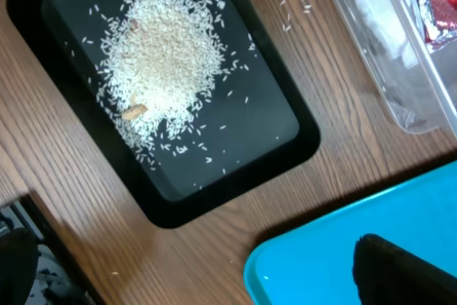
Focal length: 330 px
side-to-side offset of the teal tray at column 449, row 215 from fingertips
(Unit: cm) Digits only. Use signs: + is right. -> 26.9
To get my fingers lined up with the black tray at column 269, row 138, which way and how far do I move sideways? (Unit: cm) Digits only. Positive means right. -> 7.5
Advance the TCP 20 cm along its approach direction: would it remain short of the black tray at column 269, row 138? -> Yes
What's the distance to the teal tray at column 449, row 215 from the camera position? (Unit: cm) Digits only. -> 35.2
